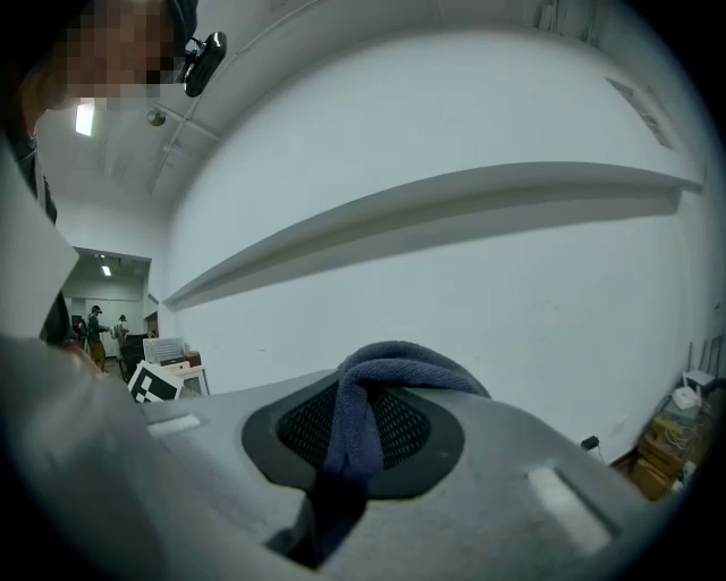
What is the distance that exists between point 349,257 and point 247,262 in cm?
64.5

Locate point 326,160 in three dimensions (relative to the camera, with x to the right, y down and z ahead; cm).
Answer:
(-13.0, -46.7, 54.3)

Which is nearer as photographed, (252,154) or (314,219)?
(314,219)

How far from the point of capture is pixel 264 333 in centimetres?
83.4

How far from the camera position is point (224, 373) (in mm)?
1043

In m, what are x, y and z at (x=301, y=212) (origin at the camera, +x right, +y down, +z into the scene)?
(-0.214, -0.264, 0.564)

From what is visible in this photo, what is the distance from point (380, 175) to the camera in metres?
0.458

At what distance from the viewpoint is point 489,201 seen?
0.471 meters

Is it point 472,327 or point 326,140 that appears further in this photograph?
point 326,140

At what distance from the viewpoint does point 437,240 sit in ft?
1.771

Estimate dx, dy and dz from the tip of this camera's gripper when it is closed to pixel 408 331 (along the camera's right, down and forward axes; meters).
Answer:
(0.169, 0.101, 0.453)

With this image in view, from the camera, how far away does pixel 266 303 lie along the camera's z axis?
0.839 metres

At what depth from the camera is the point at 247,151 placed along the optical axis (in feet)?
2.672

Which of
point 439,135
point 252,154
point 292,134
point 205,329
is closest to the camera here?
point 439,135

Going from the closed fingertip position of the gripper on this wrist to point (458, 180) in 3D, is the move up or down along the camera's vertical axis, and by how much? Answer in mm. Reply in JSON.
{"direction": "up", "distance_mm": 365}

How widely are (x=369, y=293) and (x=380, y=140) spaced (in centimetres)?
53.7

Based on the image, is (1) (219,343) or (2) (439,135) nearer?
(2) (439,135)

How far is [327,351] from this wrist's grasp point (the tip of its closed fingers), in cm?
62.5

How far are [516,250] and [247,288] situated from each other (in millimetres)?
1279

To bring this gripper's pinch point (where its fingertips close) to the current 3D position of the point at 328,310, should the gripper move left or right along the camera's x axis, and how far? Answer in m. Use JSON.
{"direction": "left", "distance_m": 0.126}

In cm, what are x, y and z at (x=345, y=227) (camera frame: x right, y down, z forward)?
(-6.3, -23.8, 66.4)

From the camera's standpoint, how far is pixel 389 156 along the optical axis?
1.479ft

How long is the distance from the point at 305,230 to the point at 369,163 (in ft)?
1.124

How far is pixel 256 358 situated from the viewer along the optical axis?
0.862 metres

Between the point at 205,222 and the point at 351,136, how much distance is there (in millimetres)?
1176

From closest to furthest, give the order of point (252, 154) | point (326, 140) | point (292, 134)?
point (326, 140) → point (292, 134) → point (252, 154)

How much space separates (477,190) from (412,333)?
529 millimetres
